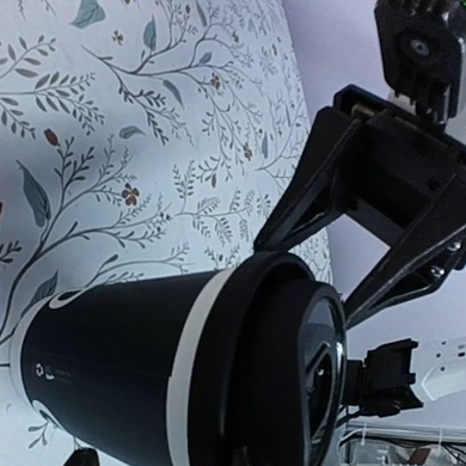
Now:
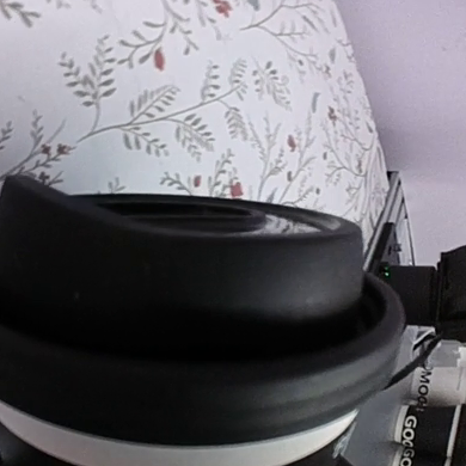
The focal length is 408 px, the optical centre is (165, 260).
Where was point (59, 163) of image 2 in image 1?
[165, 225]
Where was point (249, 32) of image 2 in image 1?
[258, 173]
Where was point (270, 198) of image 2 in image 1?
hidden
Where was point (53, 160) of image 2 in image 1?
[163, 223]
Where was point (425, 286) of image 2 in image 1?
[354, 375]
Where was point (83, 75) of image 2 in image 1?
[180, 181]
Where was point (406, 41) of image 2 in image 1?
hidden
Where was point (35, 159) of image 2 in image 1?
[156, 219]
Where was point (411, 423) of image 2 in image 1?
out of view
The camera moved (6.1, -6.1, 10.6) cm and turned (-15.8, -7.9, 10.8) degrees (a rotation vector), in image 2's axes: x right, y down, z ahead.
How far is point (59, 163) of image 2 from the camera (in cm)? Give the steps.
Same point in image 1: (165, 225)
Lens distortion: too large to triangulate
Depth: about 13.8 cm
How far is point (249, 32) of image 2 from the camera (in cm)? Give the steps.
Same point in image 1: (258, 173)
Lens distortion: too large to triangulate
Depth: about 23.1 cm
